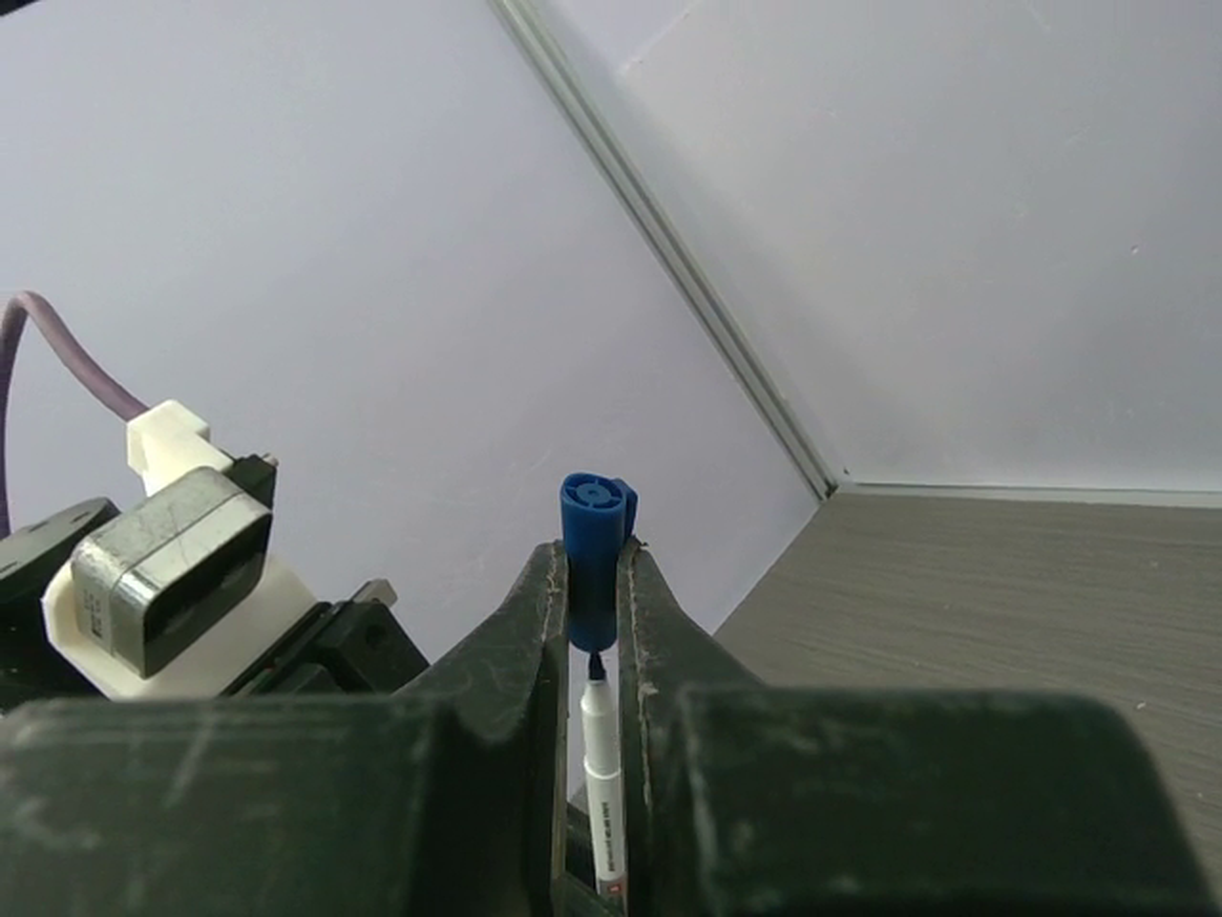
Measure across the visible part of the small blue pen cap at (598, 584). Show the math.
True span ≈ 3.4 cm
Edge pixels: (598, 476), (598, 650)
Span in pixels = 650 − 476 = 174 px
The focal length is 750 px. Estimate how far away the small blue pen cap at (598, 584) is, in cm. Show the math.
Distance from the camera = focal length × true span / span in pixels = 750 × 3.4 / 174 = 14.7 cm
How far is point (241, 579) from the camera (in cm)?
21.2
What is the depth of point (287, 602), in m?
0.235
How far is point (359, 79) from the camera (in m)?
0.788
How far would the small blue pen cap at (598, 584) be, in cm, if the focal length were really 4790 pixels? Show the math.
Distance from the camera = focal length × true span / span in pixels = 4790 × 3.4 / 174 = 93.6 cm
